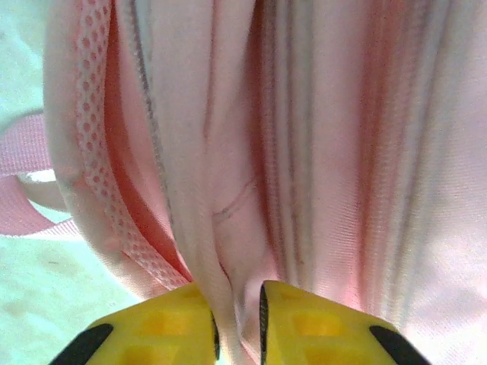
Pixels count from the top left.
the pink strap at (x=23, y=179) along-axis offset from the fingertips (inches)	2
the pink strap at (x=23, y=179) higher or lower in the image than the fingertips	higher
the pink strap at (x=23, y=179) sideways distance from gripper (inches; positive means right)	-4
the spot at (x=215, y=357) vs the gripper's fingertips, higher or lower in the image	lower
